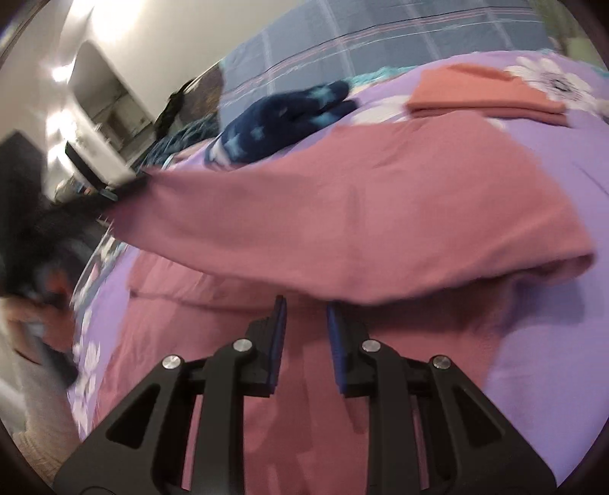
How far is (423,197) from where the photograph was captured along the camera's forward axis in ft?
0.38

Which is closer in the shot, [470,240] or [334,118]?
[470,240]

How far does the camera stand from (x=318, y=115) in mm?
317

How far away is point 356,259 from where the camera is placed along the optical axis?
0.12 metres

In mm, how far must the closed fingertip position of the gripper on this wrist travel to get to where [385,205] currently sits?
74

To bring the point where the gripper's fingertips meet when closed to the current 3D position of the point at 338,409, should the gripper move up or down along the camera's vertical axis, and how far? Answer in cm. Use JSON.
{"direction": "down", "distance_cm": 4.1}

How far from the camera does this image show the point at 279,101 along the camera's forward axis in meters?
0.28

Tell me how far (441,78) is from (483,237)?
1.094ft

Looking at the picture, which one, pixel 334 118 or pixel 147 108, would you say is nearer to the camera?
pixel 334 118

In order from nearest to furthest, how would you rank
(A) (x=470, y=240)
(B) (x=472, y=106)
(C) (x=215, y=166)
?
1. (A) (x=470, y=240)
2. (B) (x=472, y=106)
3. (C) (x=215, y=166)

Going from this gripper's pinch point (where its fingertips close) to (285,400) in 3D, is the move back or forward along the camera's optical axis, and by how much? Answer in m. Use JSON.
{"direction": "back", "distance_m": 0.027}

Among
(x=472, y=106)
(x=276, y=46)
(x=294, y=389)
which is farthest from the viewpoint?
(x=276, y=46)

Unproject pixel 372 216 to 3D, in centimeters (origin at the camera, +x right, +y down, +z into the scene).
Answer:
(3.9, -1.5, 13.1)

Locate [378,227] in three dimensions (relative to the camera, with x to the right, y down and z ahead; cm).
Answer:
(4.0, -0.8, 12.4)

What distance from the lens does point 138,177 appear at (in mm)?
149

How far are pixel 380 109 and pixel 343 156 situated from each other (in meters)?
0.12

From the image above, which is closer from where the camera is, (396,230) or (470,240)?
(470,240)

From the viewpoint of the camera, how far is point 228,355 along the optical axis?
0.07m

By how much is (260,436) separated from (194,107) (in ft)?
4.70

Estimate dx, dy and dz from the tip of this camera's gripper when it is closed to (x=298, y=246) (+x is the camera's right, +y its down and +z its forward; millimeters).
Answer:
(-5, -34, 4)

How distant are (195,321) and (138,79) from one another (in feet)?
6.74

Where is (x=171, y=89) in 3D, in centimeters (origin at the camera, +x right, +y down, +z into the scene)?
(-95.2, -107.9, 119.8)

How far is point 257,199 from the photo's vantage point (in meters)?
0.16

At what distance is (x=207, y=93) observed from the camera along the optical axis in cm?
99.1

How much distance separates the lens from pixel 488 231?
0.258 ft

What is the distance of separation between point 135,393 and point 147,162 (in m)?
1.32

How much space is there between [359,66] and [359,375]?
32.97 inches
